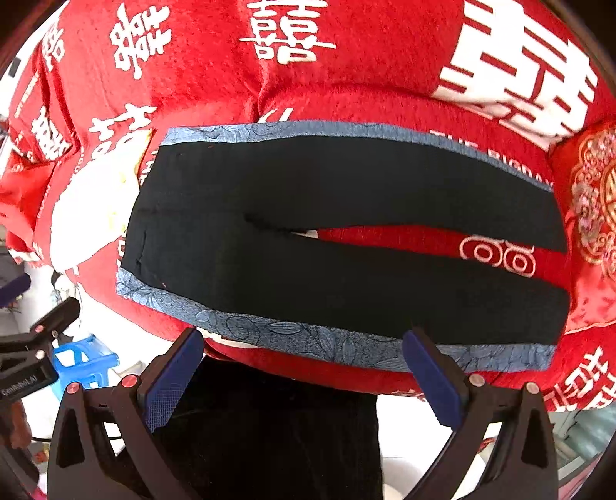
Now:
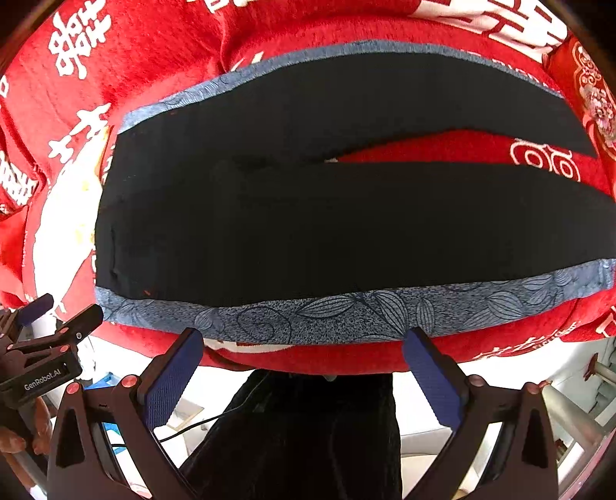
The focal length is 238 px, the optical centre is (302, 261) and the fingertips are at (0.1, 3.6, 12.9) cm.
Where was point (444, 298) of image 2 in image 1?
[364, 342]
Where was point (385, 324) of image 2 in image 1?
[320, 348]
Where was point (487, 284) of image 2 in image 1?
[400, 340]
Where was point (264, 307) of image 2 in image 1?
[245, 318]
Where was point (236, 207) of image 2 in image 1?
[240, 246]
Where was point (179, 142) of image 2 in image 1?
[210, 173]
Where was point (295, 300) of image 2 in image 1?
[265, 318]
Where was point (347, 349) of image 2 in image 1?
[294, 359]
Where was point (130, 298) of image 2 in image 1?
[149, 285]
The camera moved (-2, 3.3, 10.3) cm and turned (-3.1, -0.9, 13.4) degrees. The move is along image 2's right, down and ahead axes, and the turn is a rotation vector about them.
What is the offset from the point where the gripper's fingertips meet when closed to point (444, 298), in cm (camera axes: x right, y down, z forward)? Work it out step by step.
In image 1: (364, 342)
Lens distortion: too large to triangulate
Depth by eye ≈ 17.0 cm
Right of the camera ≈ 11.8 cm
Down from the camera ≈ 3.0 cm
From the fingertips = (right, down, depth) − fingertips = (11.8, 3.0, 17.0) − (0.1, 3.6, 12.9) = (11.7, -0.6, 4.1) cm
Between the fingers? no
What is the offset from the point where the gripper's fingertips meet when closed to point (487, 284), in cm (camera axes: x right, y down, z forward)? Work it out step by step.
In image 1: (400, 340)
Lens distortion: too large to triangulate
Depth by eye ≈ 16.0 cm
Right of the camera ≈ 16.1 cm
Down from the camera ≈ 2.0 cm
From the fingertips = (right, down, depth) − fingertips = (16.1, 2.0, 16.0) − (0.1, 3.6, 12.9) = (16.0, -1.6, 3.1) cm
Between the fingers? no
